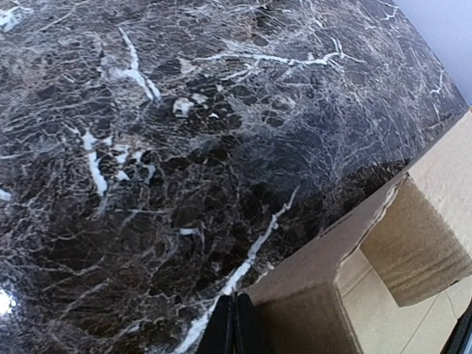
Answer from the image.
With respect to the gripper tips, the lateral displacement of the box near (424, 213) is 0.07 m to the right.
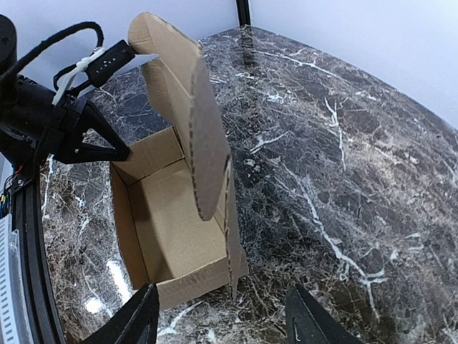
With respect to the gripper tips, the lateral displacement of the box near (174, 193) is 0.06 m to the left.
